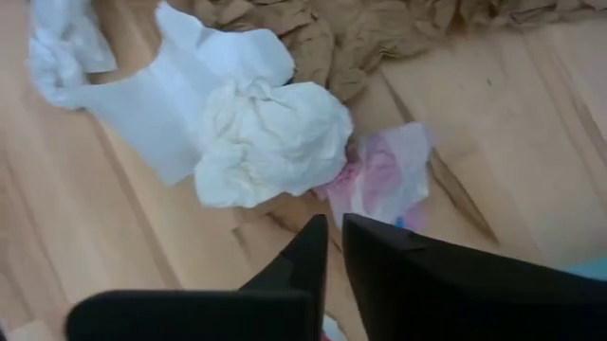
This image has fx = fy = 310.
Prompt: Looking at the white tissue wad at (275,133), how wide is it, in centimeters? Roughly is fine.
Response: I'd say 6 cm.

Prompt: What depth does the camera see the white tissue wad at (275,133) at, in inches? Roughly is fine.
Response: 5 in from the camera.

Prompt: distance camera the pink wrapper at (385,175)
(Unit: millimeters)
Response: It's 139 mm away.

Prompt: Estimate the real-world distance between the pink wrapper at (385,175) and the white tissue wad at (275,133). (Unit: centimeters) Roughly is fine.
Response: Somewhere around 5 cm.

